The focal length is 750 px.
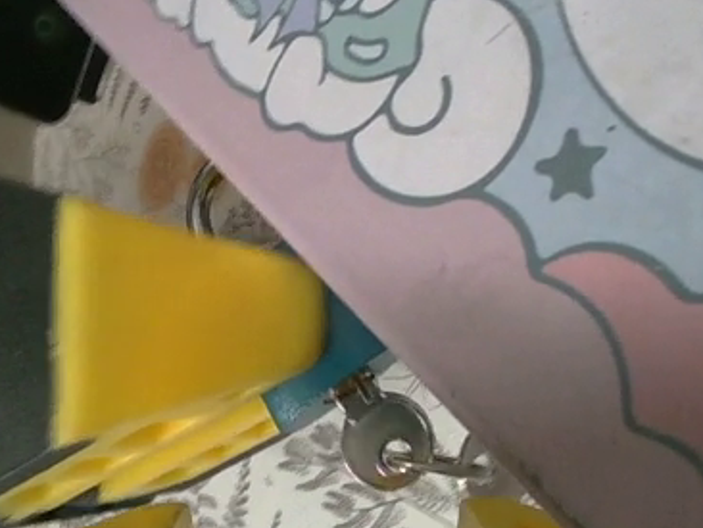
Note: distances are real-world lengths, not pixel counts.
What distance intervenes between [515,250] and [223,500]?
0.20m

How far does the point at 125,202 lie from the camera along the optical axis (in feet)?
1.09

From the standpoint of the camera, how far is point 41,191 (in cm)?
10.8

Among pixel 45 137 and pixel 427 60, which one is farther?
pixel 45 137

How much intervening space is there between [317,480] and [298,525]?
0.047 feet

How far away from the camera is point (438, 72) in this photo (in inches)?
2.84

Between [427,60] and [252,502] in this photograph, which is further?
[252,502]

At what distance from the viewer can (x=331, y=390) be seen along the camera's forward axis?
0.373 ft

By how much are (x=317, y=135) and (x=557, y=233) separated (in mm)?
31

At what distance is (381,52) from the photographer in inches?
3.06

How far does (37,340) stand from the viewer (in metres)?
0.10

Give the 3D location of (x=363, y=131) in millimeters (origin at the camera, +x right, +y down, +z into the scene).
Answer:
(1, -14, 78)

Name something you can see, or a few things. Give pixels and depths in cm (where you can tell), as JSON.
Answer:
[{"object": "silver key", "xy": [375, 442]}, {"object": "small teal padlock", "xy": [348, 360], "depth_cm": 11.0}]

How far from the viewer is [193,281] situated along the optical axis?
0.10 metres

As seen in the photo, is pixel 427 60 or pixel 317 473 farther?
pixel 317 473

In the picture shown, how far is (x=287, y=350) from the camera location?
0.11 metres

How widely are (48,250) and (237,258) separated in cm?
2.6

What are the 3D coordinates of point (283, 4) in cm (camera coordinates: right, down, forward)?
(-0.8, -3.1, 8.9)
